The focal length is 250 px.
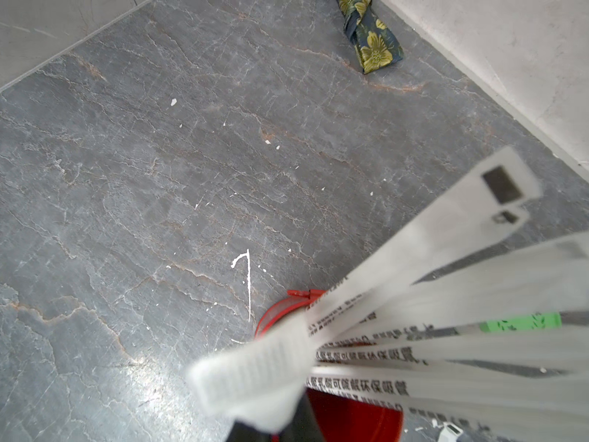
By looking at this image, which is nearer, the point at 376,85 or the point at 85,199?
the point at 85,199

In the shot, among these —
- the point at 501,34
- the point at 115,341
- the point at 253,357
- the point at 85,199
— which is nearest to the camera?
the point at 253,357

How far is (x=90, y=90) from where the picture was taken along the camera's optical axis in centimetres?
29.7

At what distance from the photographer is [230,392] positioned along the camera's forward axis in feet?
0.23

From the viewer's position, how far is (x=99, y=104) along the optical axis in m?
0.29

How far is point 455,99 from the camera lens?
0.34m

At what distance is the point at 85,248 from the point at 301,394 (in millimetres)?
293

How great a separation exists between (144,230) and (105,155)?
4.01 inches

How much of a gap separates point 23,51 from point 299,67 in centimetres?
39.7

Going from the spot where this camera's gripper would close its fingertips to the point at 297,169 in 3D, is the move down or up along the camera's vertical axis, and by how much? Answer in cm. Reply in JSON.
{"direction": "up", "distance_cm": 10.9}

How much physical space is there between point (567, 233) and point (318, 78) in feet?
1.13

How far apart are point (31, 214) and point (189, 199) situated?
17.4 cm

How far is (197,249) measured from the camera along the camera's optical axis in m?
0.26

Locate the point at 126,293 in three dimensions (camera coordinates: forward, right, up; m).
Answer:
(0.247, -0.176, -0.071)

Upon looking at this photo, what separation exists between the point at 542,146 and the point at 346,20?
29.2cm

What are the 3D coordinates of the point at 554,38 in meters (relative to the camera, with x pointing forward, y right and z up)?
(0.301, 0.292, 0.192)

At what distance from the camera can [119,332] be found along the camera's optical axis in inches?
9.36

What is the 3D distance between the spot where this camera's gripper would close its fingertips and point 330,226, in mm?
201

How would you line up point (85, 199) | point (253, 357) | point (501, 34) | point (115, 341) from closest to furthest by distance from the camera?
point (253, 357), point (115, 341), point (85, 199), point (501, 34)

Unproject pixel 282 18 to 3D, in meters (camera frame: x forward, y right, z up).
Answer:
(0.350, -0.018, 0.267)

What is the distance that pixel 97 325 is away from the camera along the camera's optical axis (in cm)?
23.7

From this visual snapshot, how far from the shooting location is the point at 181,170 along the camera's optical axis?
28.4 centimetres

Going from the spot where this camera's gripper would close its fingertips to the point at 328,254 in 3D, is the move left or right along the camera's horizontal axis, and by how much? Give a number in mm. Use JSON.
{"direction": "right", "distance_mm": 42}

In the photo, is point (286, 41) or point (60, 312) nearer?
point (60, 312)

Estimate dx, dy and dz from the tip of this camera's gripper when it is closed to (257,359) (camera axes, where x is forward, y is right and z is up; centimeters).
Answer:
(-1.4, -0.6, 0.9)

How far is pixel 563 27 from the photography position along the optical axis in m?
0.29

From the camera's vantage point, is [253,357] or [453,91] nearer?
[253,357]
